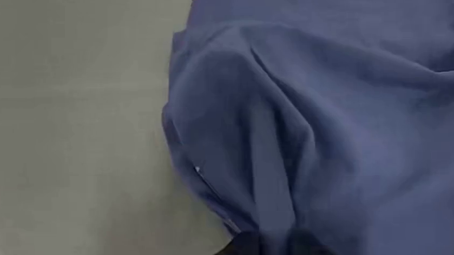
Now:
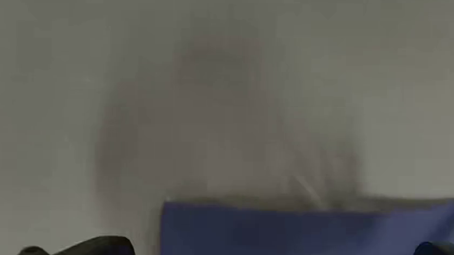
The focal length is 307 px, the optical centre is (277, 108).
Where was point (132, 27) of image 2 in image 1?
out of view
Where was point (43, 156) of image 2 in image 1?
out of view
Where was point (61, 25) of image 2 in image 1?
out of view
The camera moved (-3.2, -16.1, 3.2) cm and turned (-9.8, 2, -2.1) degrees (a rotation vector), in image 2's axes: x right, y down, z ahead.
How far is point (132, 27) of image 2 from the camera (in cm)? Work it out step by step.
Same point in image 1: out of view, so can't triangulate
Estimated depth ≈ 18.6 cm
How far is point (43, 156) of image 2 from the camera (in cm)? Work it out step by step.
Same point in image 1: out of view, so can't triangulate
Estimated depth ≈ 14.3 cm
